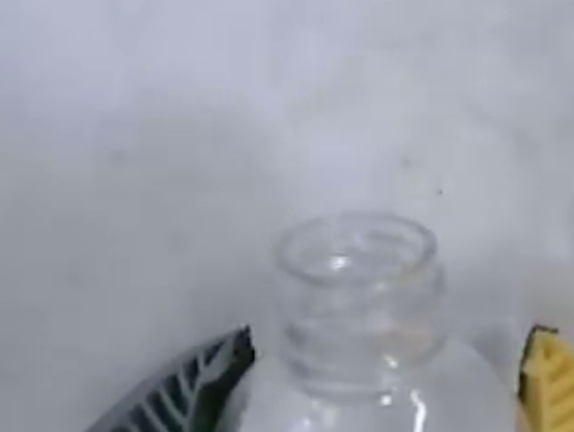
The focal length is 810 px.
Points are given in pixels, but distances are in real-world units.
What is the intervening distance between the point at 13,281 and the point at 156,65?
1.81 inches

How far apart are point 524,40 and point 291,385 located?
2.73 inches

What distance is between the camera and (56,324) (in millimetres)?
147

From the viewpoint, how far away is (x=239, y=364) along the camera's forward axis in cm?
15.1

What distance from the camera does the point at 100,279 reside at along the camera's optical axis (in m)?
0.144

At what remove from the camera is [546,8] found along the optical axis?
0.409 ft

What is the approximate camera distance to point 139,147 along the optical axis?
0.137m

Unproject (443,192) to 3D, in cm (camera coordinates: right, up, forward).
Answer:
(2.6, 0.4, 13.4)

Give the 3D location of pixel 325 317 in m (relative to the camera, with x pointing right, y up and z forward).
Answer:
(0.007, -0.018, 0.145)

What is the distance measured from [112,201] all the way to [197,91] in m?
0.025

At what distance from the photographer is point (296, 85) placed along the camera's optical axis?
0.433 ft

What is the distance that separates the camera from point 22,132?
0.455 ft

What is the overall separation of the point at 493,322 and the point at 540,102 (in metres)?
0.038

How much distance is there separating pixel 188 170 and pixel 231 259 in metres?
0.017

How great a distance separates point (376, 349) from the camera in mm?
141

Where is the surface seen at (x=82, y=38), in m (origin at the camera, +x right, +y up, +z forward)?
(-0.033, 0.028, 0.134)

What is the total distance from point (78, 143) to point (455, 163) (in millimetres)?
63

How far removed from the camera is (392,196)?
0.443 ft
